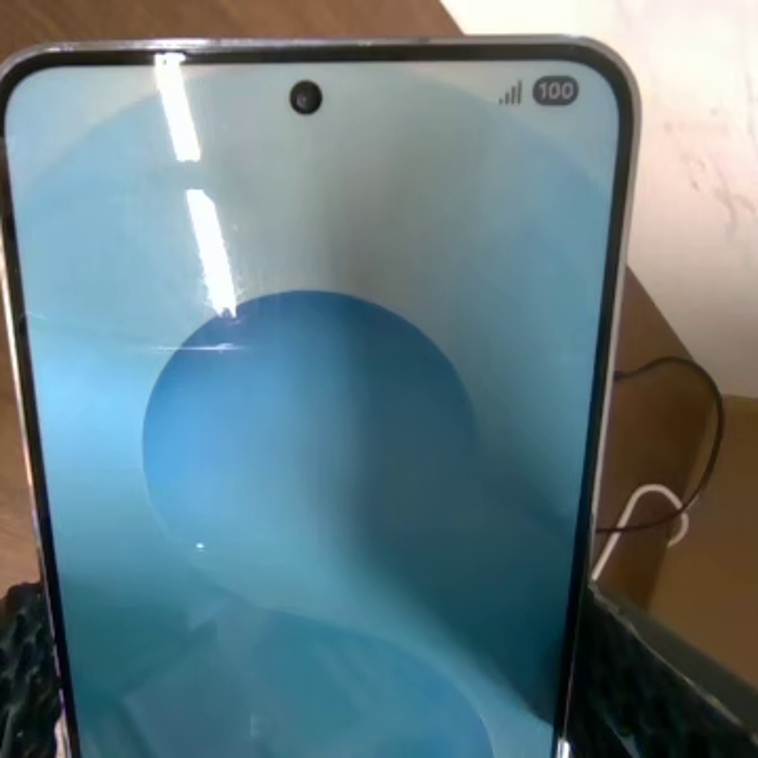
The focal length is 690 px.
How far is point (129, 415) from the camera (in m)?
0.084
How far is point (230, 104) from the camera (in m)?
0.076
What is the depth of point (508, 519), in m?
0.087
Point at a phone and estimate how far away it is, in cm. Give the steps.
Position in the image: (310, 220)
Edges: (19, 400), (604, 397)
Span in pixels = sqrt((604 - 19)^2 + (400 - 397)^2) = 585 px
Real span: about 7.1 cm
Depth = focal length * real span / span in pixels = 690 * 7.1 / 585 = 8.4 cm
